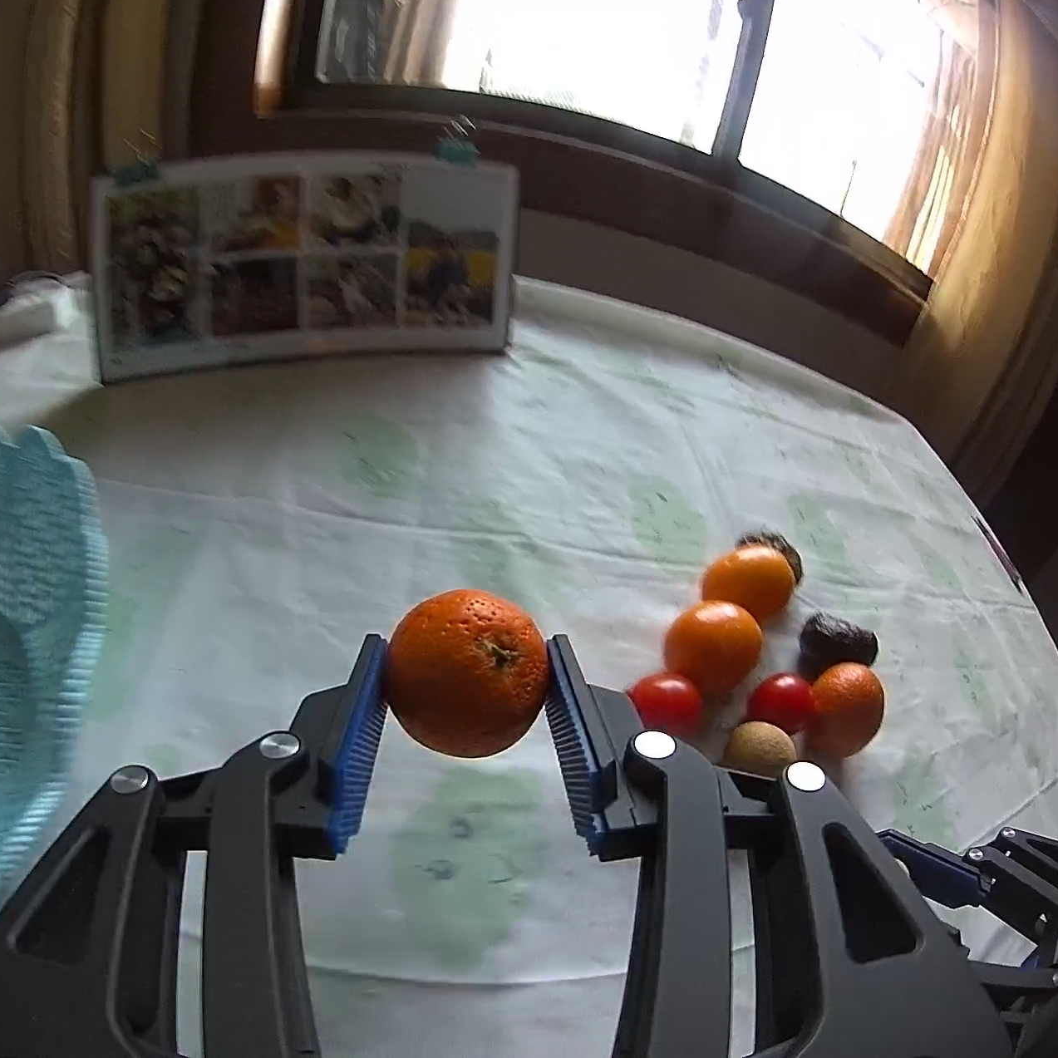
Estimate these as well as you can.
- Would the orange at (465, 661) slide through a gap that the clipped photo calendar at (271, 257) only barely fits through?
- yes
- If the camera can't move and both are equally far away, which of the orange at (465, 661) or the clipped photo calendar at (271, 257) would need a more telephoto setting to fill the picture?
- the orange
- With view-space z negative in front of the camera, would the orange at (465, 661) or the clipped photo calendar at (271, 257) have a z of greater magnitude? Answer the clipped photo calendar at (271, 257) or the orange at (465, 661).
- the clipped photo calendar
- In a depth map from this camera where larger values mean farther, would the clipped photo calendar at (271, 257) have a smaller value than the orange at (465, 661)?
- no
- Suppose the orange at (465, 661) gets carried past the clipped photo calendar at (271, 257) to its far side. Would it go right or left across the image?
- left
- To get the clipped photo calendar at (271, 257) out of the picture by the shortest sideways route, do I slide it right or left?
- left
